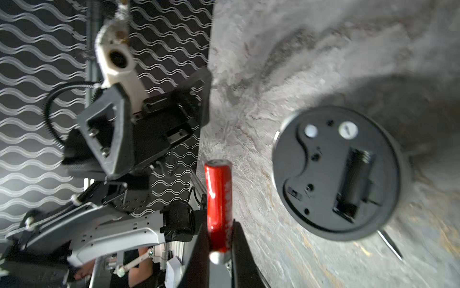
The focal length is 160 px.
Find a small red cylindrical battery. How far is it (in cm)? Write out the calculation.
Position in the image: (218, 168)
Edges: (207, 212), (232, 211)
Size in the image = sqrt((232 - 207)**2 + (212 - 211)**2) = 25 px
Physical size ~ 1.2 cm
Distance from the camera = focal length * physical size / size in the image = 160 * 1.2 / 25 = 7.7 cm
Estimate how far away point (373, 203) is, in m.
0.12
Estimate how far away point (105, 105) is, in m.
0.15
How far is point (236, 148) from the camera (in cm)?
41.0
